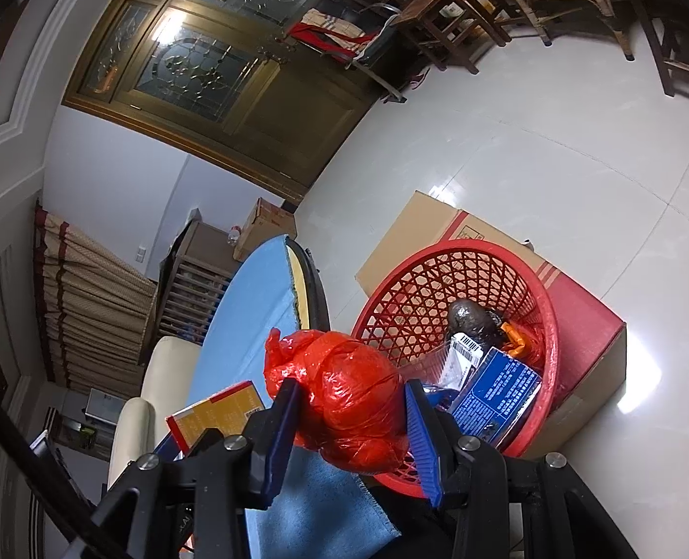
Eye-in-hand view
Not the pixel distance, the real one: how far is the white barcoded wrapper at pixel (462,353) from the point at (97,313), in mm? 3989
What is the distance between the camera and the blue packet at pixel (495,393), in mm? 209
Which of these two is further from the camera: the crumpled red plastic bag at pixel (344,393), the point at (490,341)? point at (490,341)
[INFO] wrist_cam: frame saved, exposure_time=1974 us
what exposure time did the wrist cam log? The logged exposure time is 1974 us.
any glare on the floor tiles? Yes, there are bright reflections on the shiny floor tiles.
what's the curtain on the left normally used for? A curtain is normally used to cover a window or opening for privacy and to block light.
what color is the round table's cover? The cover is light blue.
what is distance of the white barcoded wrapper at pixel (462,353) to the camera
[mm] 296
